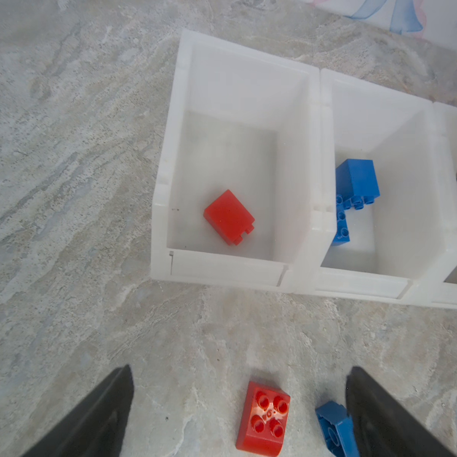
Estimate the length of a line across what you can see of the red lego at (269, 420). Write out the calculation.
Real span ~ 3.6 cm
Opposite edges: (242, 415), (286, 424)
Span in the image = sqrt((286 - 242)**2 + (424 - 415)**2) = 45 px
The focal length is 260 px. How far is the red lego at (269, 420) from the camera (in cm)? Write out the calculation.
Depth = focal length * real span / span in the image = 260 * 3.6 / 45 = 20.8 cm
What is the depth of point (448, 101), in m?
0.382
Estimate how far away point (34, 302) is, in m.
0.204
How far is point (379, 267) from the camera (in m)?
0.277
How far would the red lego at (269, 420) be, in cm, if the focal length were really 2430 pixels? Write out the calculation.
Depth = focal length * real span / span in the image = 2430 * 3.6 / 45 = 194.4 cm
